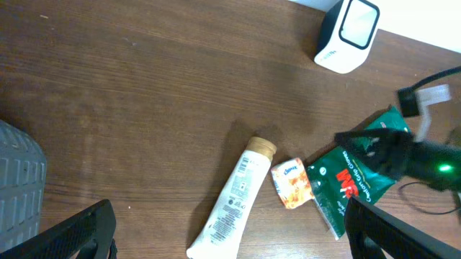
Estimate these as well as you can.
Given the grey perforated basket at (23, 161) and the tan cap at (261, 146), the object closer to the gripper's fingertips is the grey perforated basket.
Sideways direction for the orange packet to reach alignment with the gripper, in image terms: left.
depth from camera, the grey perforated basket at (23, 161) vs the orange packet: closer
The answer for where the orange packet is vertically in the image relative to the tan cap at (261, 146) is down.
